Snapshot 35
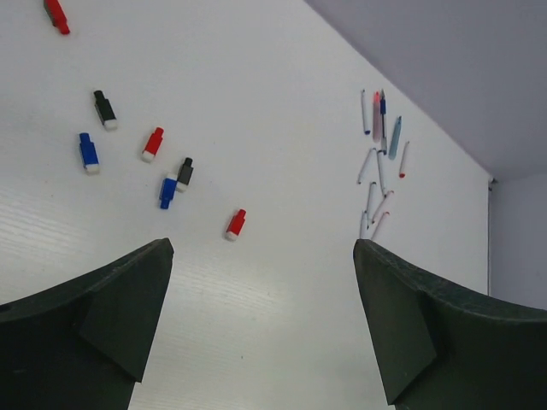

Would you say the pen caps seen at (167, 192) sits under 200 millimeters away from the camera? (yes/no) No.
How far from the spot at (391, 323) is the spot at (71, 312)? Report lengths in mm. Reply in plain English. Around 90 millimeters, point to point.
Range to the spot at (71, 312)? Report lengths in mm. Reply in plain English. 78 millimeters.
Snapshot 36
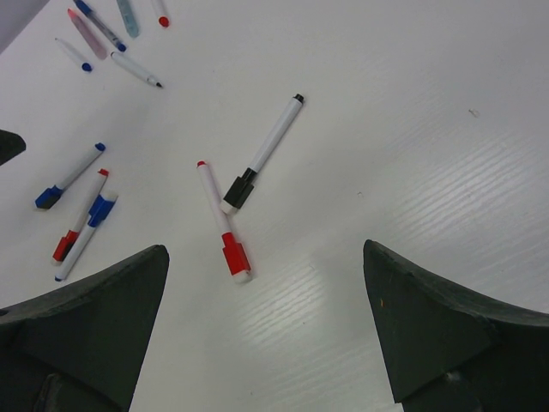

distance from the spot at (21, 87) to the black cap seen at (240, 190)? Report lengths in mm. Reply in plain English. ~377 millimeters
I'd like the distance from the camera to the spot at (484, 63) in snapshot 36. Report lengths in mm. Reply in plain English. Depth: 225 millimeters.
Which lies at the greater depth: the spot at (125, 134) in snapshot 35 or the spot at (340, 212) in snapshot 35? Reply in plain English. The spot at (340, 212) in snapshot 35.
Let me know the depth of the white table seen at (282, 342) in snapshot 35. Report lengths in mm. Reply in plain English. It's roughly 426 millimeters from the lens.
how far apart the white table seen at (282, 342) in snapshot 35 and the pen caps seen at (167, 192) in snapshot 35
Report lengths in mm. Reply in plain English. They're about 234 millimeters apart.
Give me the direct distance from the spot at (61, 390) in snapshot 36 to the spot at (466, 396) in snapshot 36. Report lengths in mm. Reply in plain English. Straight line: 90 millimeters.
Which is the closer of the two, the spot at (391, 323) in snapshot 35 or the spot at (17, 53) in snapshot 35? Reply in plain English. The spot at (391, 323) in snapshot 35 is the nearer one.
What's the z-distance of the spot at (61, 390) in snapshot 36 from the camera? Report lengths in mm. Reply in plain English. I'd estimate 77 millimeters.
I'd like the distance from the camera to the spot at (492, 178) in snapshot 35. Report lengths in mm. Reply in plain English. It's 894 millimeters away.
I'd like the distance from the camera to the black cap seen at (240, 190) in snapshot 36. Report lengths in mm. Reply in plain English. The black cap seen at (240, 190) in snapshot 36 sits about 272 millimeters away.
